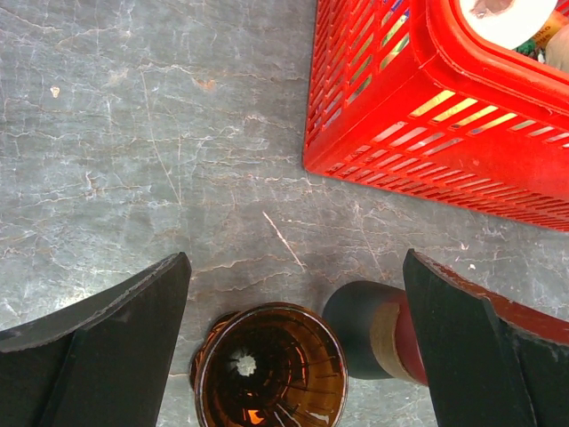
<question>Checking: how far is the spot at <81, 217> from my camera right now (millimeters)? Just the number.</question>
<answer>310</answer>
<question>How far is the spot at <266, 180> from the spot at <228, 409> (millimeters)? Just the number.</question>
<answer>198</answer>
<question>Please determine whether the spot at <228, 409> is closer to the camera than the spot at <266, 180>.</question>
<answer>yes</answer>
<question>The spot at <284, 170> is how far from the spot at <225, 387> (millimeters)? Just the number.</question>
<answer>200</answer>
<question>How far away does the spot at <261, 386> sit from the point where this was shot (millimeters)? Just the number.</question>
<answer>317</answer>
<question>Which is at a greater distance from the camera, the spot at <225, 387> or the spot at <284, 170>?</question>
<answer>spot at <284, 170></answer>
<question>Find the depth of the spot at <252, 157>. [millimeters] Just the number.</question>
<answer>371</answer>
